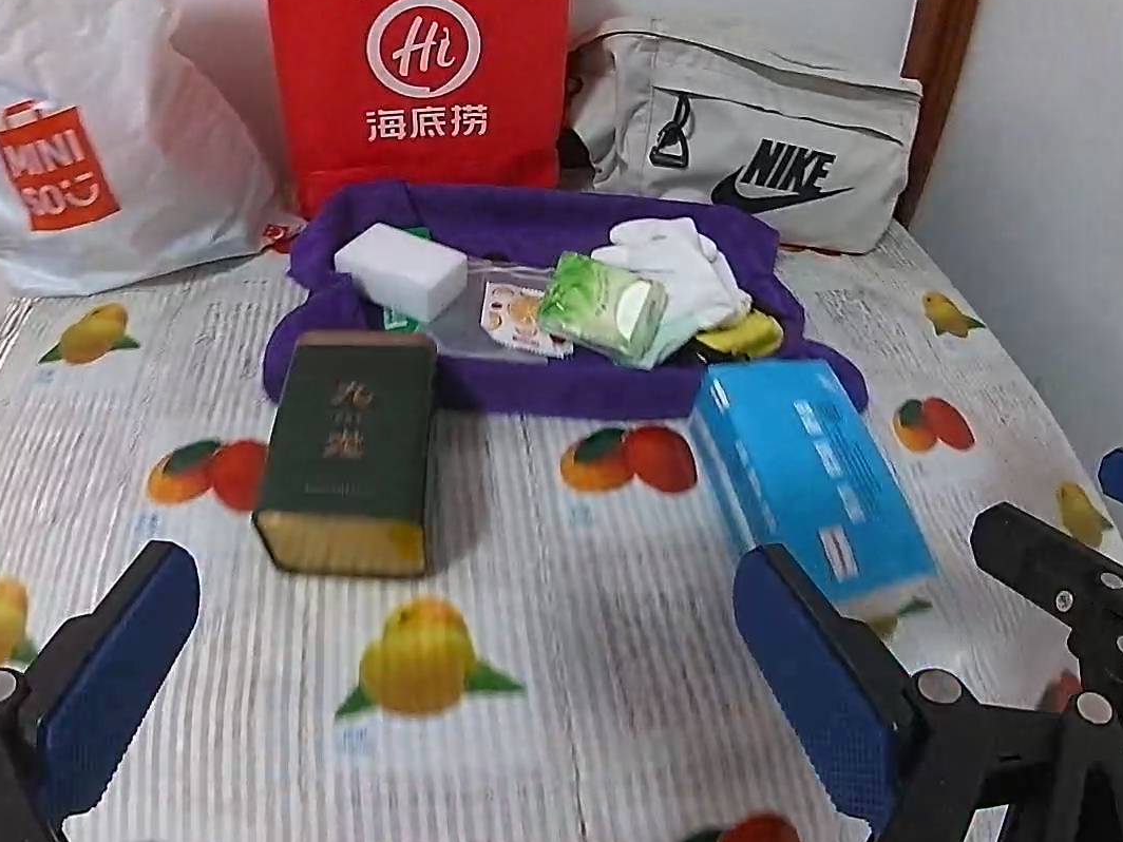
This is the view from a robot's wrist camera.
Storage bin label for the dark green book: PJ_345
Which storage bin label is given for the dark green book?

PJ_345

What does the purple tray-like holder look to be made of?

It seems to be made of soft fabric or felt.

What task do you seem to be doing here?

Possibly sorting or tidying items on a table

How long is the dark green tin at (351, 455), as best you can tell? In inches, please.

approx. 5.2 inches

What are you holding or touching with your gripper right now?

Nothing

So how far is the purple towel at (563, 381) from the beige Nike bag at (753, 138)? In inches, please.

approx. 11.4 inches

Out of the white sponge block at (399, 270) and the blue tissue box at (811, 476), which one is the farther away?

the white sponge block

